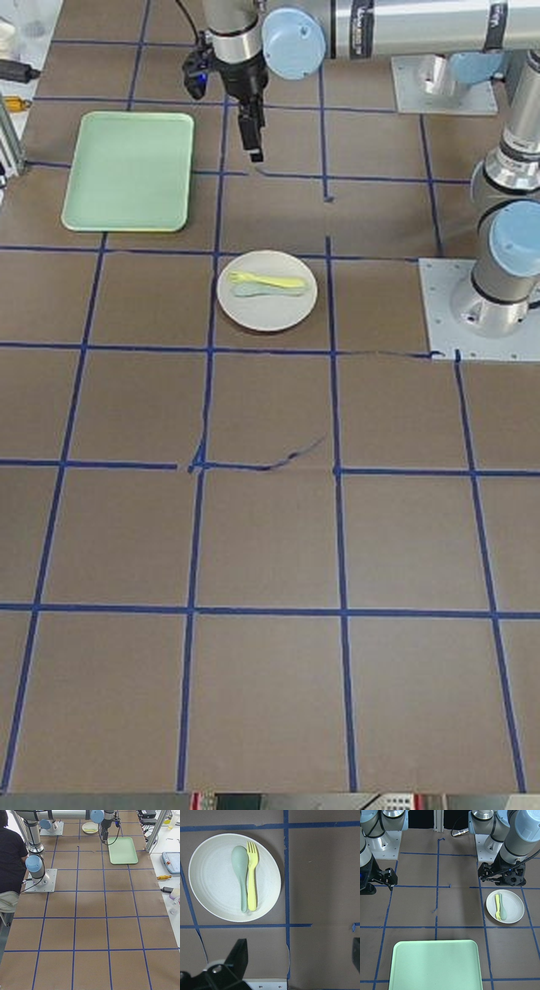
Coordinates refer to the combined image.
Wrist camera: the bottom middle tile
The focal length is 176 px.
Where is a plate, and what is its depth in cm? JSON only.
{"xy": [213, 881], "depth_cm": 39.9}
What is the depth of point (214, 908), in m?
0.41
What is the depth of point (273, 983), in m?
0.53
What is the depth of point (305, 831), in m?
0.36
